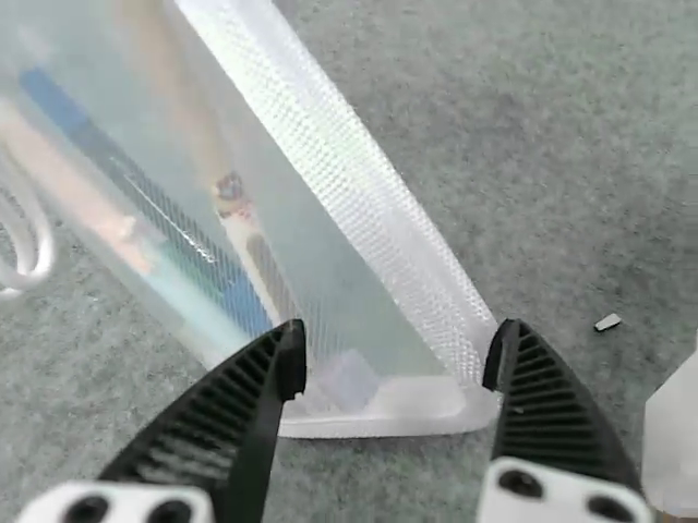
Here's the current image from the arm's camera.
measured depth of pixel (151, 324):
259 mm
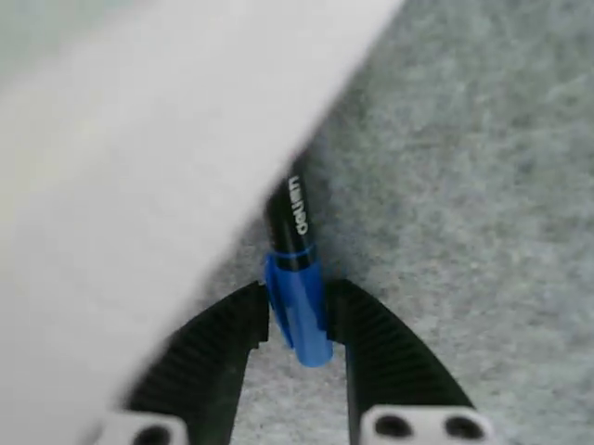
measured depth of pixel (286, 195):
92 mm
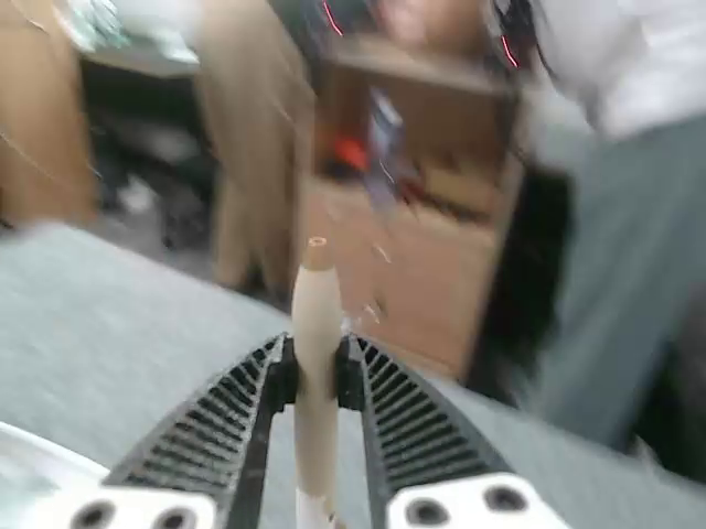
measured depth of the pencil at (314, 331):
123 mm
